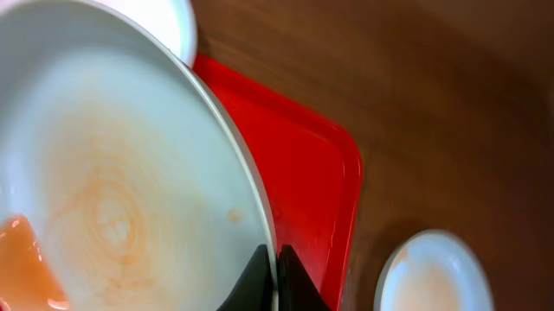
- What lateral offset separates the plate at <431, 279> from the gripper's fingertips?
- right: 193mm
- How far past the fingertips, in the pointing direction, is the tray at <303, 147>?
- 214mm
- Is it a move to the right to line the TCP up with the tray? (Y/N)
- Y
- Looking through the gripper camera, what's the vertical distance between the gripper's aim line and the plate at <431, 279>?
- down: 213mm
- What is the projected distance from the fingertips to the plate at <431, 279> along the approach direction?
- 179mm
